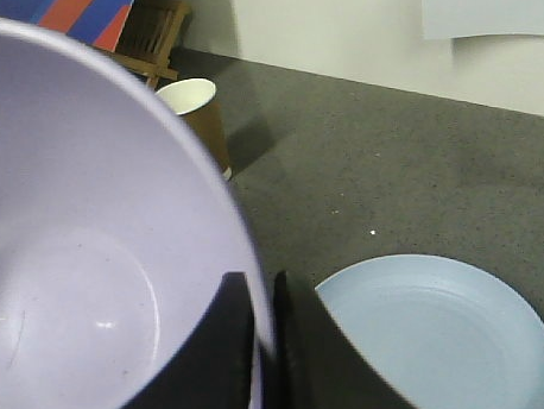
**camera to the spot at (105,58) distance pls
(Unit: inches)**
4.6

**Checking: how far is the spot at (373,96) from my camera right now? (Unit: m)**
0.866

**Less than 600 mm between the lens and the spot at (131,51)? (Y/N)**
N

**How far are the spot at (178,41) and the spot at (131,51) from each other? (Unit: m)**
0.108

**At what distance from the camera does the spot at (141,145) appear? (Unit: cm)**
14.1

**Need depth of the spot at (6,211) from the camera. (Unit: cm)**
16.1

